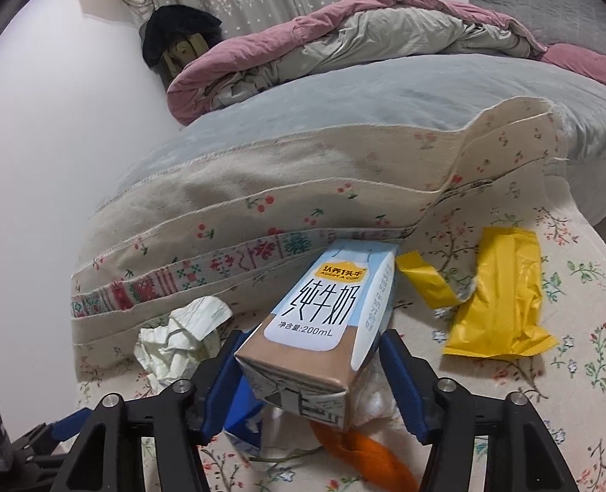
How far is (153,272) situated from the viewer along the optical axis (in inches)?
6.69

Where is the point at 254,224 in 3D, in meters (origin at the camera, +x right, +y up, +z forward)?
(-0.032, 0.014, 0.172)

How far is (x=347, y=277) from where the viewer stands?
5.19 inches

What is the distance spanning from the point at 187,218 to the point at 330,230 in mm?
99

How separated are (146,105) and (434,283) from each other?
2.116 meters

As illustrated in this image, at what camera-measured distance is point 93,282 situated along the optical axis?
0.170 m

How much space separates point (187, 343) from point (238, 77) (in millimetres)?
854

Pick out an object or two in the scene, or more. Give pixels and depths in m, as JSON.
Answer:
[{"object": "blue cardboard box", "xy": [245, 415], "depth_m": 0.116}, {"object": "orange wrapper", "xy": [368, 456], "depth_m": 0.093}]

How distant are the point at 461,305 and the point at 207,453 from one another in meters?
0.198

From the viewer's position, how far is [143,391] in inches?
7.16

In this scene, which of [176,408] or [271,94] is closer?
[176,408]

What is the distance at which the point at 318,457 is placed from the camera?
0.113 metres

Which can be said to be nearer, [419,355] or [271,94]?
[419,355]

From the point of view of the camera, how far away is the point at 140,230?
0.557 ft

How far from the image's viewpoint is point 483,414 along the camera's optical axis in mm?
55

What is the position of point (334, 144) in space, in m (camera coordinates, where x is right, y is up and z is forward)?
(0.020, 0.067, 0.161)

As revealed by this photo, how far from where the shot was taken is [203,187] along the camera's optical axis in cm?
16.5

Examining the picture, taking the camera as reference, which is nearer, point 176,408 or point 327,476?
point 176,408
